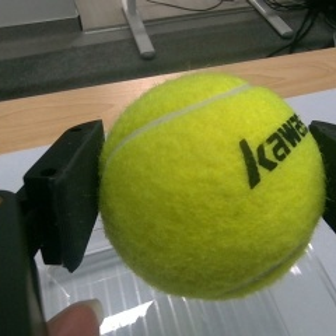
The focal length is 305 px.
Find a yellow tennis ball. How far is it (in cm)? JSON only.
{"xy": [212, 185], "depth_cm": 7.6}
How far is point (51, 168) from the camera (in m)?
0.080
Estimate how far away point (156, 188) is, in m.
0.079
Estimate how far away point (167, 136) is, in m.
0.080
